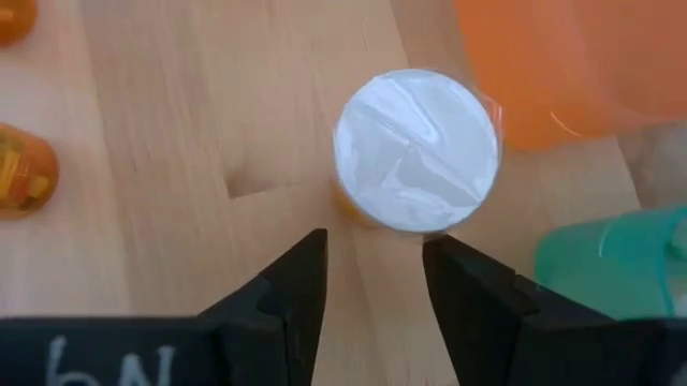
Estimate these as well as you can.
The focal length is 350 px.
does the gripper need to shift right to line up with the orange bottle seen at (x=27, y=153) No
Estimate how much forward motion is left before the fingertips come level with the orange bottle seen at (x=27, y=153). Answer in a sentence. The fingertips would draw level with the orange bottle seen at (x=27, y=153) after a forward move of 31 millimeters.
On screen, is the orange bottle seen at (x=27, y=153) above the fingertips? Yes.
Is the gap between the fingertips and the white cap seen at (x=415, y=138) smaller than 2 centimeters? No
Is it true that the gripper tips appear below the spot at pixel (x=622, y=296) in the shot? No.
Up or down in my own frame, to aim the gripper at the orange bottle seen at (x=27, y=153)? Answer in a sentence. In the end effector's frame, pointing straight at the orange bottle seen at (x=27, y=153) requires the gripper to move up.
